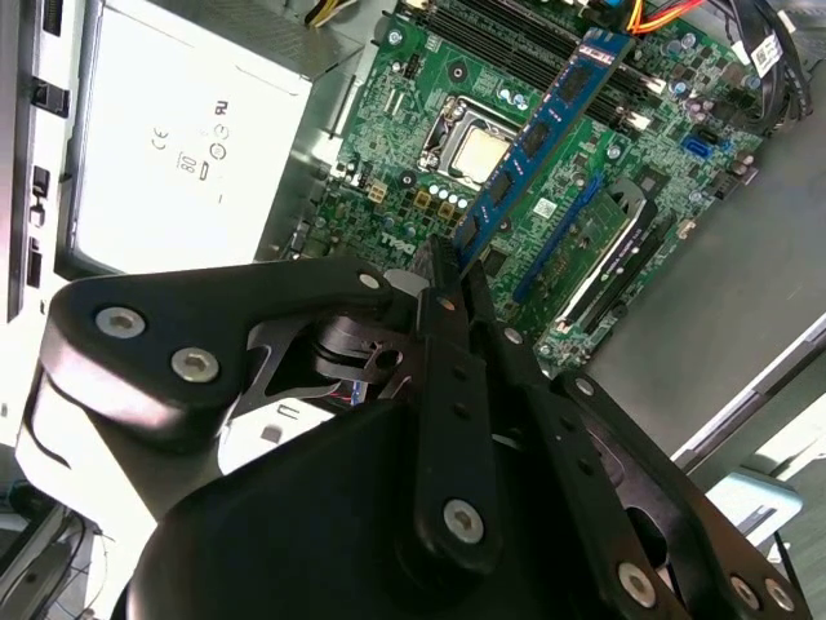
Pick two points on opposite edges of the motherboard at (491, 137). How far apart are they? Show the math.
Physical size ≈ 23.9 cm
Edge pixels: (368, 79), (690, 231)
Size in pixels = √((690 − 368)² + (231 − 79)²) = 356 px
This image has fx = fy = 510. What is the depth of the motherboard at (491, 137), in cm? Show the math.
Distance = focal length × physical size ÷ size in pixels = 510 × 23.9 ÷ 356 = 34.2 cm
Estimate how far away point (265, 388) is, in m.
0.107
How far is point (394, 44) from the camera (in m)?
0.304
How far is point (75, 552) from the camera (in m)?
1.907
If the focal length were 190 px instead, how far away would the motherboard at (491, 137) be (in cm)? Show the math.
Distance = focal length × physical size ÷ size in pixels = 190 × 23.9 ÷ 356 = 12.8 cm
